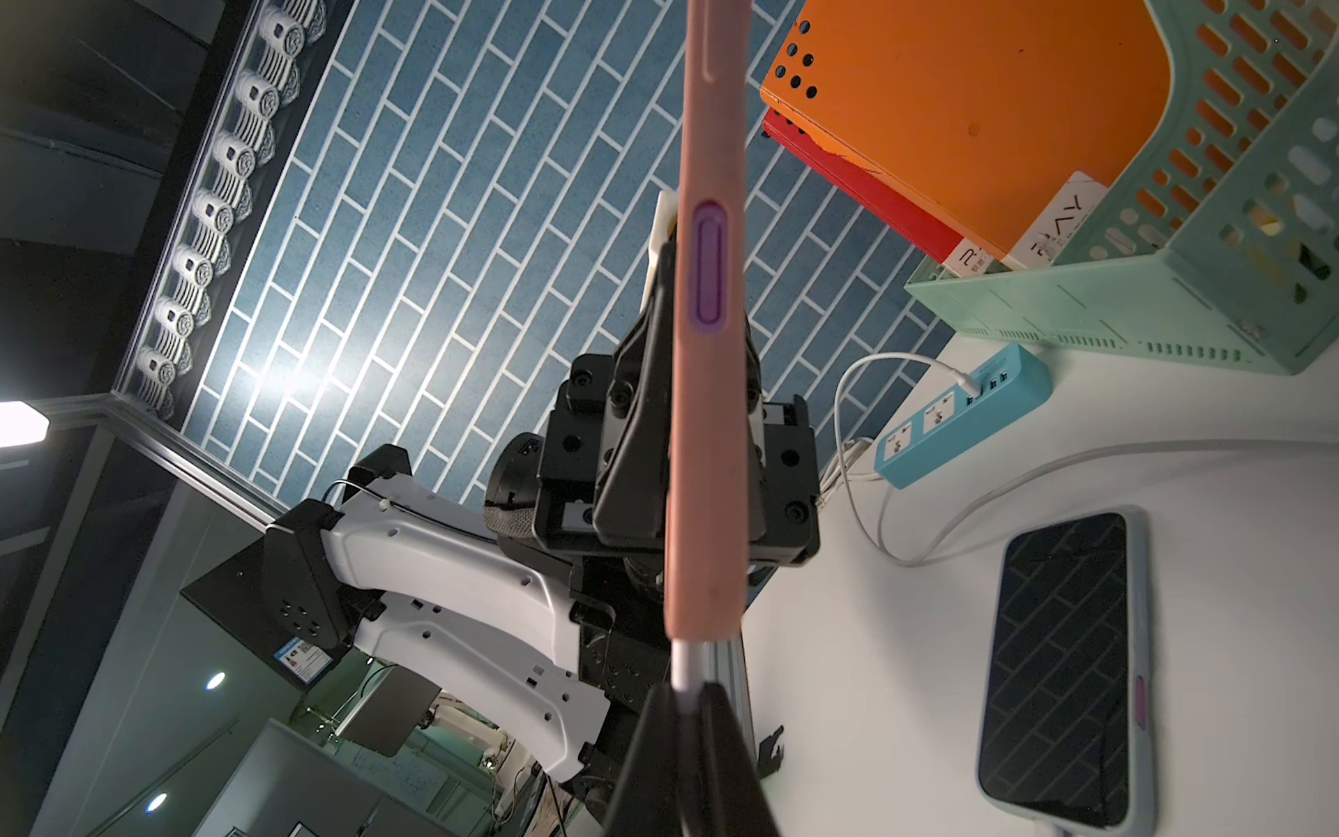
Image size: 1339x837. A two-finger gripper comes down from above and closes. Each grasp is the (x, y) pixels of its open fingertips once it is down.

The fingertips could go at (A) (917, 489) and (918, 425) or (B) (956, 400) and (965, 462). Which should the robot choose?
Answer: B

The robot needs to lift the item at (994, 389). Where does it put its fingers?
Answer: [[916, 395], [972, 347]]

